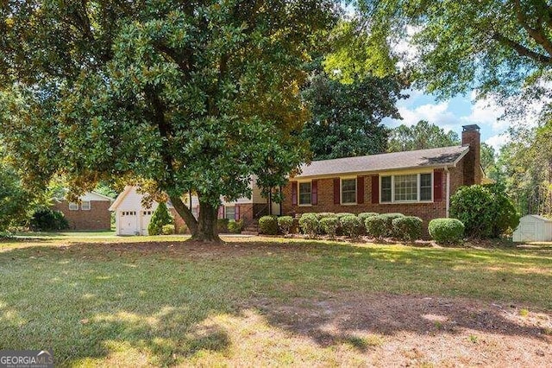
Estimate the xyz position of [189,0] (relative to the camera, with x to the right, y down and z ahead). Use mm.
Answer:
(-2421, -5119, 11320)

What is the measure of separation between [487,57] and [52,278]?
1453cm

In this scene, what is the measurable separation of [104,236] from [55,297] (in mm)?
19981

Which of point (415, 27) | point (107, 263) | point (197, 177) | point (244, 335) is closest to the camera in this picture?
point (244, 335)

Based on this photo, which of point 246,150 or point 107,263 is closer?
point 107,263

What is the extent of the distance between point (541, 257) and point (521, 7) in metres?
6.54

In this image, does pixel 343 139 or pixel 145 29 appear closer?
pixel 145 29

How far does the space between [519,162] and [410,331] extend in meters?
34.2

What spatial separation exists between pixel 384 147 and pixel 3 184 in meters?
24.6

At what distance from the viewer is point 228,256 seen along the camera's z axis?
389 inches

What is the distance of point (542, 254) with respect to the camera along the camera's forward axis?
12.0m

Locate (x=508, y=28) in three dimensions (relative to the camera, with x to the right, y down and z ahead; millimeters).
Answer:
(7407, -4933, 12914)

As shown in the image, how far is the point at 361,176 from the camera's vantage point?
18.8 meters

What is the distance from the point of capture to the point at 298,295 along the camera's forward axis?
18.2 ft

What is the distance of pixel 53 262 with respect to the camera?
8.92 m

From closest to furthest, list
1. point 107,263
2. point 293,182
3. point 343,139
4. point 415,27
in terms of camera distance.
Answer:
point 107,263 < point 415,27 < point 293,182 < point 343,139

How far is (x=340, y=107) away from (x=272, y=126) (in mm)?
19053

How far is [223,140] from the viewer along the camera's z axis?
1062 centimetres

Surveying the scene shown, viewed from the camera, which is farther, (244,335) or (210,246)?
(210,246)

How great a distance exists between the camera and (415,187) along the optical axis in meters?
17.3

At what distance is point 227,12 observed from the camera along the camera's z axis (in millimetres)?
10484

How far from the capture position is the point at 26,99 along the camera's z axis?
40.4 feet

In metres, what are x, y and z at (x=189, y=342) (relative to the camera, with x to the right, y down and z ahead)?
(-0.79, 1.43, 3.67)
